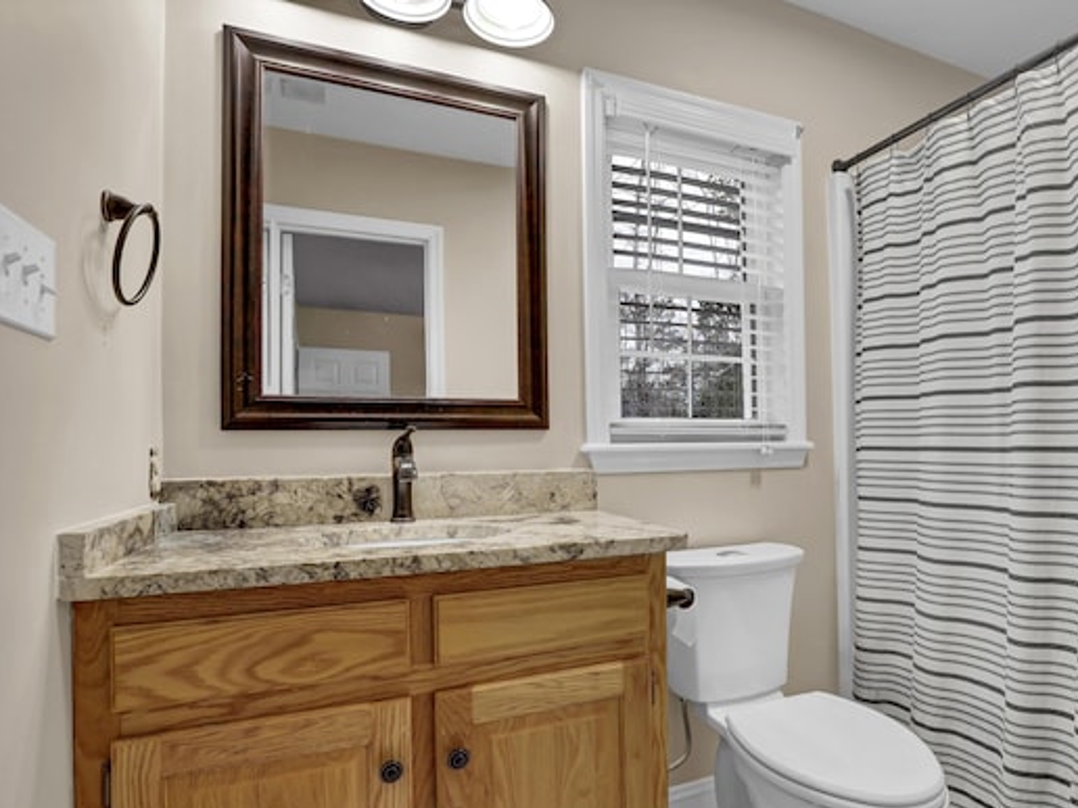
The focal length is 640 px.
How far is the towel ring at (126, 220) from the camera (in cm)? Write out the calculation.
Opposite edges: (115, 192), (132, 307)
Real size ~ 19.2 cm
Apparent size = sqrt((132 - 115)**2 + (307 - 192)**2) = 116 px
Depth = focal length * real size / apparent size = 640 * 19.2 / 116 = 105.9 cm
